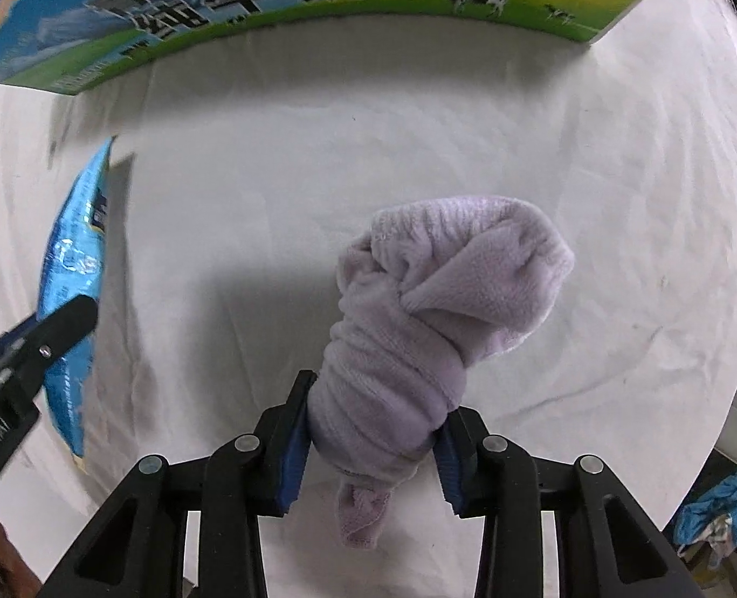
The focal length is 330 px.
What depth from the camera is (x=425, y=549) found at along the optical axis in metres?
0.19

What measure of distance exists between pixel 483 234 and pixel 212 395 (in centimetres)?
17.3

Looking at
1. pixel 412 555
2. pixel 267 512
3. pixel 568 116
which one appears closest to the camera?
pixel 267 512

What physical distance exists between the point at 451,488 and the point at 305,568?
0.750 feet

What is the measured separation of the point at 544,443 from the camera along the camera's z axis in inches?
6.36

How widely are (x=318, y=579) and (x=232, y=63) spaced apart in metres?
0.38

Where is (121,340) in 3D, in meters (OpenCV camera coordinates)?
(-0.167, 0.029, 0.178)

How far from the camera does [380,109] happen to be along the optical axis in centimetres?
13.7

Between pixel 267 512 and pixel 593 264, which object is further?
pixel 593 264

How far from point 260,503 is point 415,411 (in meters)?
0.04

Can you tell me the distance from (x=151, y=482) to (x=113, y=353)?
182mm

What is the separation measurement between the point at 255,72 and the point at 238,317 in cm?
13.2

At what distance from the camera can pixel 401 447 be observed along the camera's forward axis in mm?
83

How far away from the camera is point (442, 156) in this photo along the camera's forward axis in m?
0.14

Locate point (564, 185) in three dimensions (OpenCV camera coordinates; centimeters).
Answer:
(9.4, -5.5, 13.3)

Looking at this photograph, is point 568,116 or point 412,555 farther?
point 412,555

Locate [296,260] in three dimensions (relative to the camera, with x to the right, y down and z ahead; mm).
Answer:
(-34, -18, 155)

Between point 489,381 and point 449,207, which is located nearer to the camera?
point 449,207

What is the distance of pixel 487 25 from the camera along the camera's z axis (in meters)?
0.12

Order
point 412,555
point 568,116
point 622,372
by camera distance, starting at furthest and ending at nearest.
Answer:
point 412,555
point 622,372
point 568,116

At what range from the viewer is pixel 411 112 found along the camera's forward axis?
0.445 ft

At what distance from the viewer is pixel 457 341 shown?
8.0 centimetres

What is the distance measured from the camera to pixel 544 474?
0.212ft
